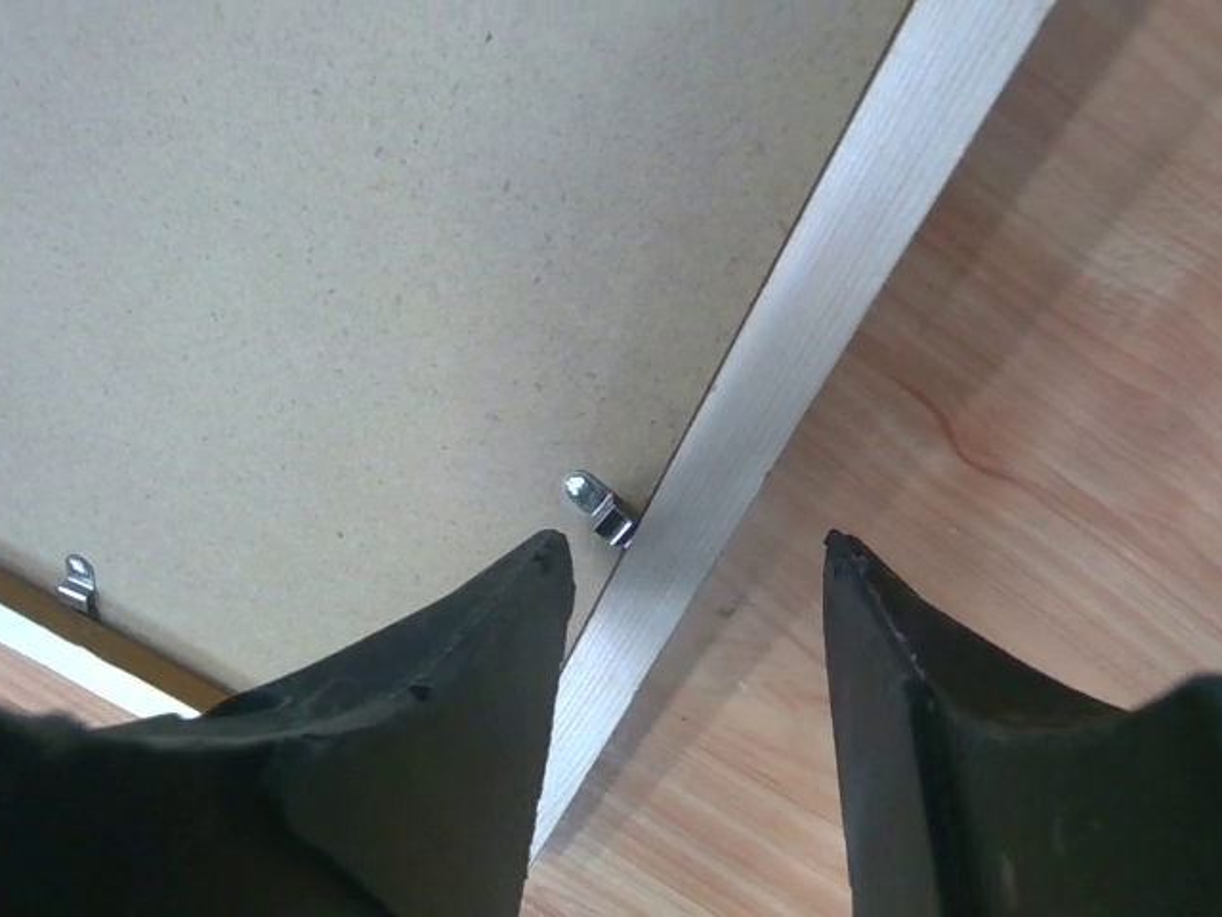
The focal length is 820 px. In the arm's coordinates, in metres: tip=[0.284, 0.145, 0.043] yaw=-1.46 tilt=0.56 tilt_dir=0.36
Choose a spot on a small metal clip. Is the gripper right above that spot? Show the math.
Small metal clip: at (77, 591)
Going straight down, the gripper lands at: (694, 535)
Gap right in the image ≈ -0.173 m
Gap up in the image ≈ -0.037 m
Image right, in the arm's axes = (cos(yaw), sin(yaw)) = (cos(-1.46), sin(-1.46)) = (0.111, -0.994)
Image up, in the arm's axes = (-sin(yaw), cos(yaw)) = (0.994, 0.111)
Move = gap right · image right + gap up · image up = -0.173 · (0.111, -0.994) + (-0.037) · (0.994, 0.111) = (-0.056, 0.168) m
New position = tip + move = (0.284, 0.145) + (-0.056, 0.168) = (0.228, 0.313) m
Distance to move = √((-0.056)² + 0.168²) = 0.177 m
Lined up (within 0.02 m)? 0.177 ≥ 0.02, so no
